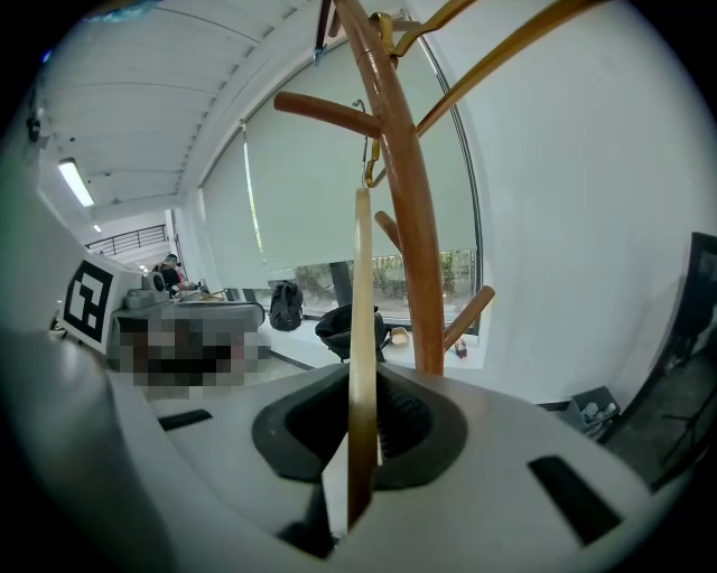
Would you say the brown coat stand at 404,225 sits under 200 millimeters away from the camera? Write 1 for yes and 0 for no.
1

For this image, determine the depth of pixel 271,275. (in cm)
157.3 centimeters

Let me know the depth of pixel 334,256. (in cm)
111.0 centimeters

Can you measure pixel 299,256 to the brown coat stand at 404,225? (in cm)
125.7 centimeters

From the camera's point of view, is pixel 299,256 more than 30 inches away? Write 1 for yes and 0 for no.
1

